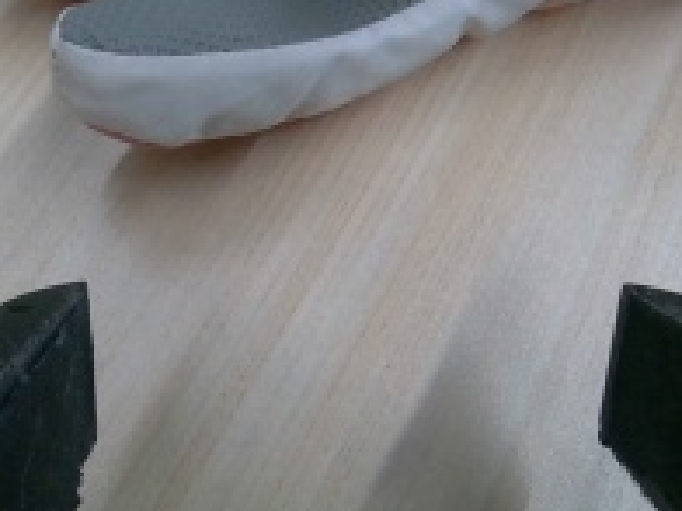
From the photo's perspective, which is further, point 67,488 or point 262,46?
point 262,46

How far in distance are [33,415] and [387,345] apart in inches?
2.66

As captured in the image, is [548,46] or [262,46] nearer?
[262,46]

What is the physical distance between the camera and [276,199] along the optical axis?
135mm

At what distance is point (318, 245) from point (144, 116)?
0.038 metres

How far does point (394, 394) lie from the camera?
0.125 meters

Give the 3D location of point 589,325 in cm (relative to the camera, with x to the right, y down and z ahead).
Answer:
(4.2, 1.2, 13.3)

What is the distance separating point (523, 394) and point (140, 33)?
3.29 inches

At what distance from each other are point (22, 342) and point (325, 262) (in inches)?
2.58

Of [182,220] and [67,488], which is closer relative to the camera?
[67,488]

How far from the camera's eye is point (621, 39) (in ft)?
0.512

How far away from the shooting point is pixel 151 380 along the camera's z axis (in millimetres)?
121

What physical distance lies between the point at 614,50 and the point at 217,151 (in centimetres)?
8.1

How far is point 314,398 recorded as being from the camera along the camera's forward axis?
0.404 ft

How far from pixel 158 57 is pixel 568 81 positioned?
82mm

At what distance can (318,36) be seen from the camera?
0.121 metres

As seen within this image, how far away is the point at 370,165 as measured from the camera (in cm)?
14.0

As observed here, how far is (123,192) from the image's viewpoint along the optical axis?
13.2cm

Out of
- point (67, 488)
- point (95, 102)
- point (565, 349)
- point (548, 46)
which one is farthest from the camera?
point (548, 46)

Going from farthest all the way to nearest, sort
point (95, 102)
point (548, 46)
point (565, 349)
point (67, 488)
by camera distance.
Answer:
point (548, 46)
point (565, 349)
point (95, 102)
point (67, 488)

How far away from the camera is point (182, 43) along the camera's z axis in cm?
11.1

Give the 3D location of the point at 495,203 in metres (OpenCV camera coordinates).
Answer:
(0.028, -0.009, 0.140)

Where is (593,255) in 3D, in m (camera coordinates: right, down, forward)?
(0.044, 0.000, 0.138)
